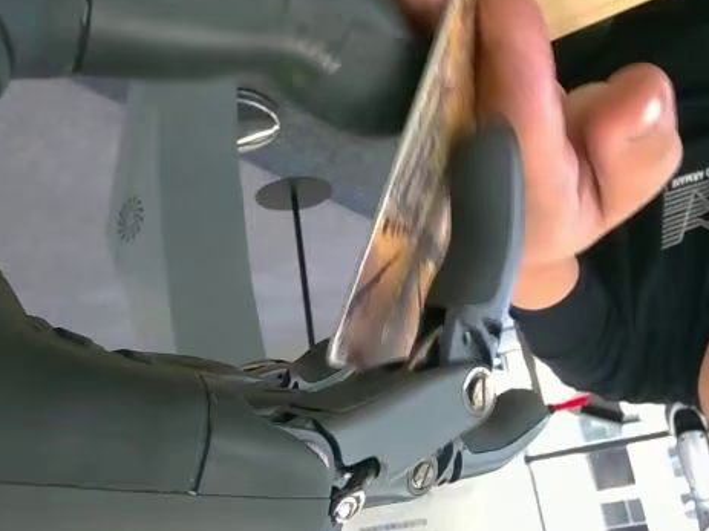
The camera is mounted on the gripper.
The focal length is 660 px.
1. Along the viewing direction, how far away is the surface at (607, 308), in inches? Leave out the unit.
29.4
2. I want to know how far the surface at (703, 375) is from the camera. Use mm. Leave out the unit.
727
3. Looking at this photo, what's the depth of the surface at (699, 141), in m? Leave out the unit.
0.744
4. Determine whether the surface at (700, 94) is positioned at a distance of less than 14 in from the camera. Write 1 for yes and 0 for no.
0
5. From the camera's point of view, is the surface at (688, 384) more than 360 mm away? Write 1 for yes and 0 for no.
1
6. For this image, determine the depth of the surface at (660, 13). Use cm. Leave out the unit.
71.1
